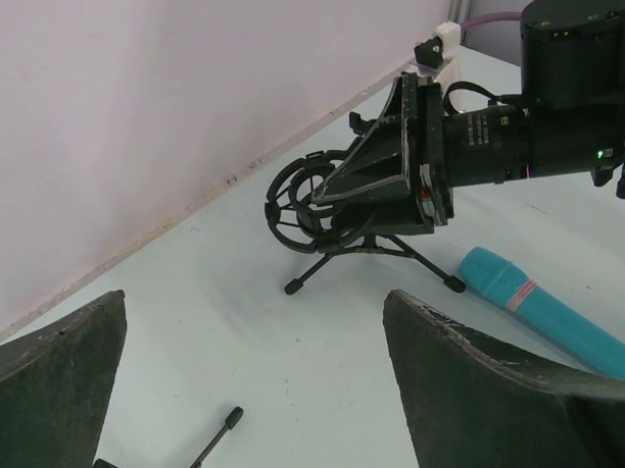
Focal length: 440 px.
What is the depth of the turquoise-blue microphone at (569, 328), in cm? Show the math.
Actual size ≈ 3.7 cm
Edges: (558, 345), (579, 314)
Size in pixels = √((579 − 558)² + (345 − 314)²) = 37 px
Distance from the camera = focal length × actual size / size in pixels = 440 × 3.7 / 37 = 44.0 cm
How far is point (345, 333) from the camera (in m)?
0.48
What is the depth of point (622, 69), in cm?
25.5
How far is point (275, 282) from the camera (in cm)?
53.6
